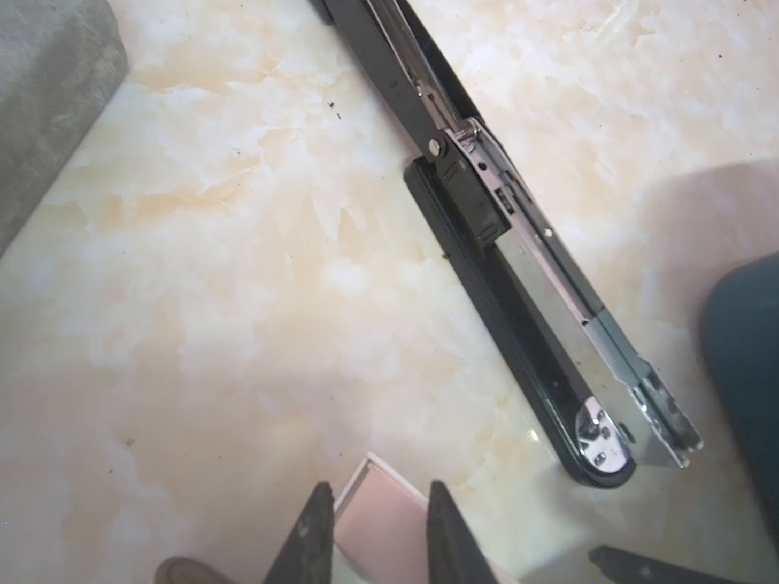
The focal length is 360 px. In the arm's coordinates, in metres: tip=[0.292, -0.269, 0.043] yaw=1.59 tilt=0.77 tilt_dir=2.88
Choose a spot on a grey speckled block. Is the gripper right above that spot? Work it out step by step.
Grey speckled block: at (3, 59)
Going straight down, the gripper lands at: (362, 493)
Gap right in the image ≈ -0.105 m
Gap up in the image ≈ 0.110 m
Image right, in the arm's axes = (cos(yaw), sin(yaw)) = (cos(1.59), sin(1.59)) = (-0.019, 1.000)
Image up, in the arm's axes = (-sin(yaw), cos(yaw)) = (-1.000, -0.019)
Move = gap right × image right + gap up × image up = -0.105 × (-0.019, 1.000) + 0.110 × (-1.000, -0.019) = (-0.108, -0.107) m
New position = tip + move = (0.292, -0.269) + (-0.108, -0.107) = (0.184, -0.376) m
Length of the move = √((-0.108)² + (-0.107)²) = 0.152 m
Lined up (within 0.02 m)? 0.152 ≥ 0.02, so no
